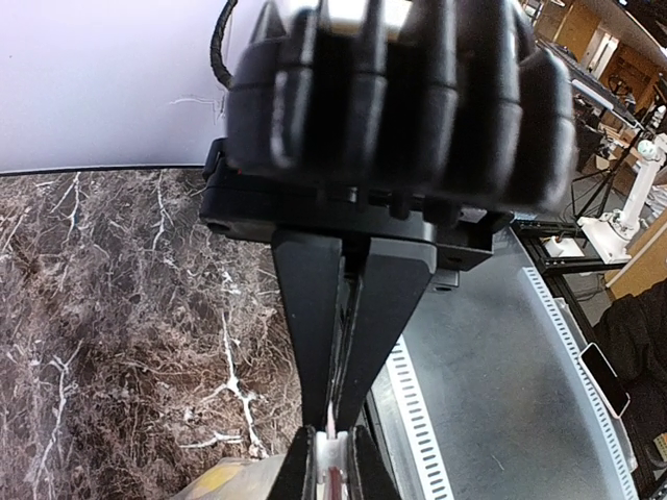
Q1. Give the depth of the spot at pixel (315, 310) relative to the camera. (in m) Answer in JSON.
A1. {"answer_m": 0.098}

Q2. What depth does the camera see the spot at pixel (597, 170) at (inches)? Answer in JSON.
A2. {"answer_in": 117.6}

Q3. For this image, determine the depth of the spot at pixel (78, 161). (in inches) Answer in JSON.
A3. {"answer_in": 24.3}

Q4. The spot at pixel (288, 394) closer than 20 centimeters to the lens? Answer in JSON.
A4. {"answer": false}

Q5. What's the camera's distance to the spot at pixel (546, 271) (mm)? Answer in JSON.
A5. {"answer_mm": 654}

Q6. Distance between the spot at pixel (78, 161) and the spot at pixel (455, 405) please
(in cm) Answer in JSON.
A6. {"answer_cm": 82.7}

